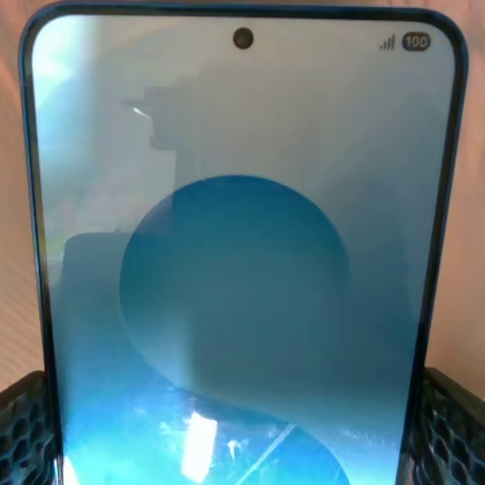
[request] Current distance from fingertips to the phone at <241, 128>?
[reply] 5.7 cm
